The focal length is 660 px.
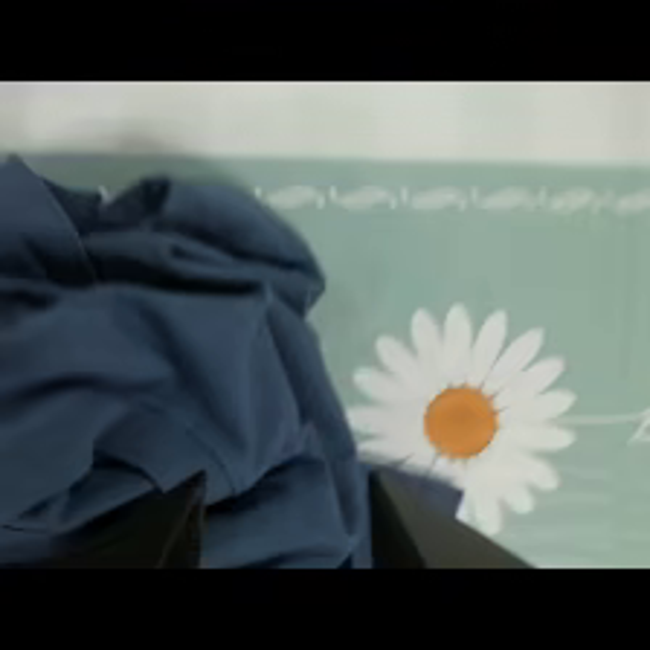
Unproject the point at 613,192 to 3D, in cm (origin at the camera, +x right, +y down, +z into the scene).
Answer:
(17.2, -8.8, 34.8)

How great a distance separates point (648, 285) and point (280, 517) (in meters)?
0.230

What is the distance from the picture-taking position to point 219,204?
30.9 cm

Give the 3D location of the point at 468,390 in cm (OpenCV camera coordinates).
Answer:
(9.8, 1.5, 34.8)

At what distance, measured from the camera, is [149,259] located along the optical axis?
0.296m

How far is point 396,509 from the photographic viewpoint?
16.7 centimetres

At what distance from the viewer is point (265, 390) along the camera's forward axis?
0.998 ft

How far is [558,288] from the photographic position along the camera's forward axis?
0.349m

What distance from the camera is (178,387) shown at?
0.966ft

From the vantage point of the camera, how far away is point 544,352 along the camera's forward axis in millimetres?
352

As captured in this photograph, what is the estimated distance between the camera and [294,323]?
0.314 meters

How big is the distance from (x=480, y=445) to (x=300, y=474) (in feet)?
0.331

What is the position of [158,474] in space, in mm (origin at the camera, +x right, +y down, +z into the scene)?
(-54, 50, 291)

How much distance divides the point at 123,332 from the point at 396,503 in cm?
15.9

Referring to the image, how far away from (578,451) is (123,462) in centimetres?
24.0

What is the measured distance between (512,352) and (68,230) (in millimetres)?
229

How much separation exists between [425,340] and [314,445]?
0.258 feet

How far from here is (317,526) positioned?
0.322 m
